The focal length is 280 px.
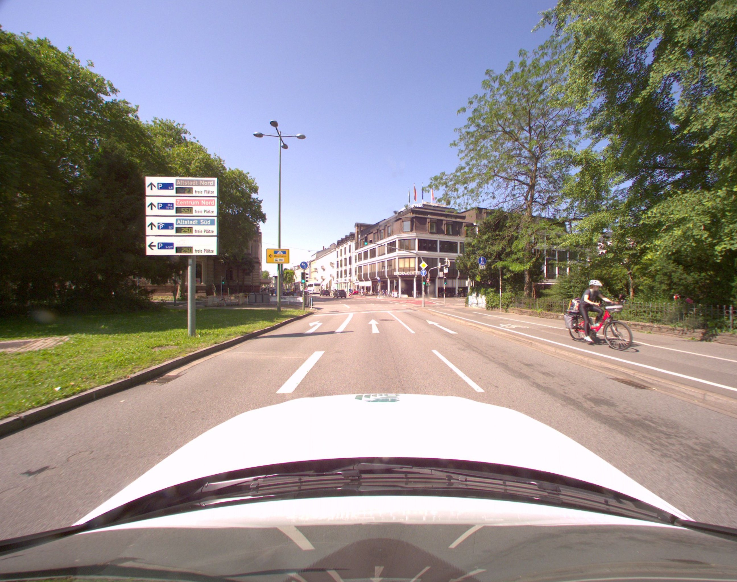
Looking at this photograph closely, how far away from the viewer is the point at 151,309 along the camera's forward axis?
54.4 ft

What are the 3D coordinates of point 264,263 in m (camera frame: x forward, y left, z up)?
(18.63, 7.36, 1.69)

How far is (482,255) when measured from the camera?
2223 centimetres

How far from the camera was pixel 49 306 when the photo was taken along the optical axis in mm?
16710

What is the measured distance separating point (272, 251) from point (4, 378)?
49.6 feet

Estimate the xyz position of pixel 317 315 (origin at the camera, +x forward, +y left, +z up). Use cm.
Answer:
(1887, 385, -176)

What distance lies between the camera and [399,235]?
4973cm

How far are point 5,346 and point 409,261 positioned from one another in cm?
4633

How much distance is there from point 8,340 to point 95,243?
7.81 metres

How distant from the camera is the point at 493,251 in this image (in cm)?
2014

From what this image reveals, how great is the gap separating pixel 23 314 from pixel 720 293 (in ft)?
87.5

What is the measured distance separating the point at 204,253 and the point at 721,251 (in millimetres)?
13973

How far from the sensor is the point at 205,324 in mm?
11259

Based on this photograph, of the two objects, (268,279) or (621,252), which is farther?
(268,279)

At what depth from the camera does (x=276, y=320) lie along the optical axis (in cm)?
1359

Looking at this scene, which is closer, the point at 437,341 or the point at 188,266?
the point at 437,341

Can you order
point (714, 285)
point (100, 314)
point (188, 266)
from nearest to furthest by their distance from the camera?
point (714, 285)
point (100, 314)
point (188, 266)

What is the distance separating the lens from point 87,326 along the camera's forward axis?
9.83 m

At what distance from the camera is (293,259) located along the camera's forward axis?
62.0ft

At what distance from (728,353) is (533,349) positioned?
3.83 metres

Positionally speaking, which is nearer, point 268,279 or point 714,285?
point 714,285

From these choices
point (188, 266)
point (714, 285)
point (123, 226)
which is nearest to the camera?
point (714, 285)

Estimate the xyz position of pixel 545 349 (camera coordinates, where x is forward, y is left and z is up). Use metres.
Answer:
(7.35, -4.58, -1.58)
